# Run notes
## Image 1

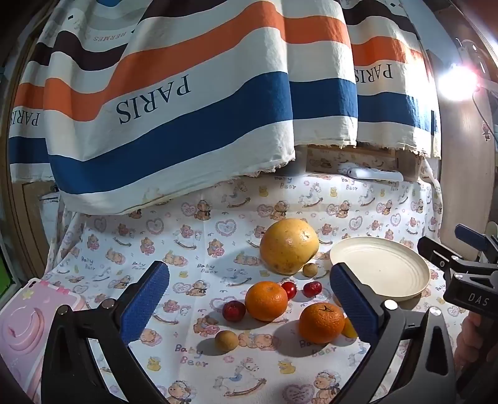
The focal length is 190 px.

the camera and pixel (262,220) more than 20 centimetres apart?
Yes.
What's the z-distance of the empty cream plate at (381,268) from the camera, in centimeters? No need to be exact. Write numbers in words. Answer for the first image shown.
Twenty-six centimetres.
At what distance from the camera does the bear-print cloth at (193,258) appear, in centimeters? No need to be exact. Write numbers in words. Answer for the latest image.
Thirty-three centimetres.
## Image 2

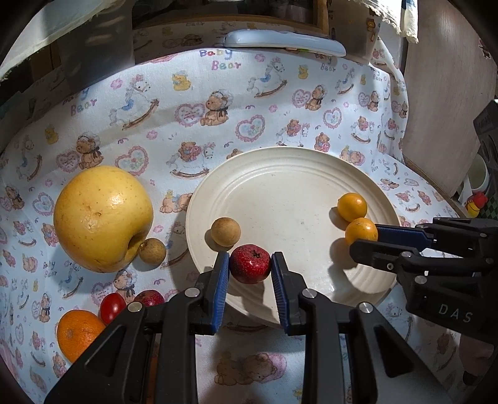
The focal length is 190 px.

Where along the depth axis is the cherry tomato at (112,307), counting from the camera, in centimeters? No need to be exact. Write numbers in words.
Ten centimetres.
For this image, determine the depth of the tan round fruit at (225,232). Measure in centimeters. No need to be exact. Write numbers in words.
Fifteen centimetres.
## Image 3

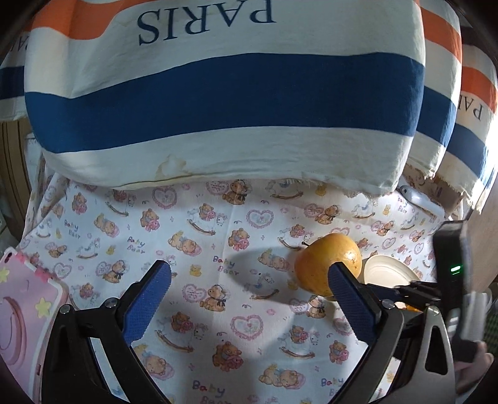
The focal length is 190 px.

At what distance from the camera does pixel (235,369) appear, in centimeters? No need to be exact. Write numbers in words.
Fourteen centimetres.
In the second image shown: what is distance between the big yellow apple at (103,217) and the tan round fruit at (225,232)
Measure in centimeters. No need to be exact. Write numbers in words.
Nine centimetres.
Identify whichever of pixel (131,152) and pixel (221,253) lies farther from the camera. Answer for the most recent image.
Pixel (221,253).
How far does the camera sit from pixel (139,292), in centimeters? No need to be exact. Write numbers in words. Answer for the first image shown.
Seven centimetres.
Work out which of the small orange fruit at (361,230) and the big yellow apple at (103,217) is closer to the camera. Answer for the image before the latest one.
The big yellow apple.
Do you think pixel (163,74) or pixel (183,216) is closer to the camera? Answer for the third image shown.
Pixel (163,74).
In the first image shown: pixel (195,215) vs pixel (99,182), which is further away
Pixel (195,215).
